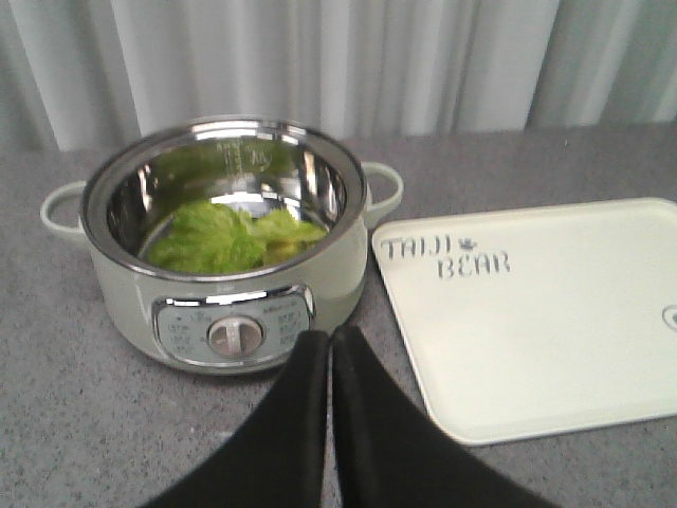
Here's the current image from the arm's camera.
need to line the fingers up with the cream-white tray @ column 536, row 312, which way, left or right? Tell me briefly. Pretty sure it's right.
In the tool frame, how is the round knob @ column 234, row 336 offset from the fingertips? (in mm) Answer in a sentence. The gripper should go 62 mm to the left, 133 mm down and 218 mm forward.
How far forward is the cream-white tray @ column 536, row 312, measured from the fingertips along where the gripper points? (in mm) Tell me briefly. Close to 338 mm.
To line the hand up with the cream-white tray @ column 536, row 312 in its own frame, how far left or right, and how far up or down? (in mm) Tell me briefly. You'd move 208 mm to the right and 186 mm down.
